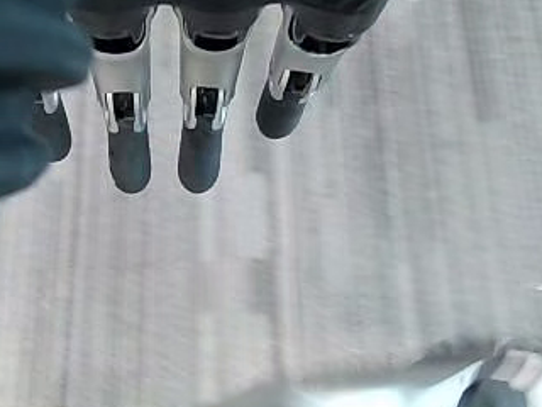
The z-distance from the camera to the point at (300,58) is 0.13 meters.
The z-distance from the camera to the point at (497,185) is 0.56 meters.
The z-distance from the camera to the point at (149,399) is 0.55 meters.
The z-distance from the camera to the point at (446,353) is 0.52 meters.
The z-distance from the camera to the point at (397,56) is 0.62 meters.
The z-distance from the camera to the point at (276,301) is 0.56 meters.
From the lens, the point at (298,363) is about 0.54 meters away.
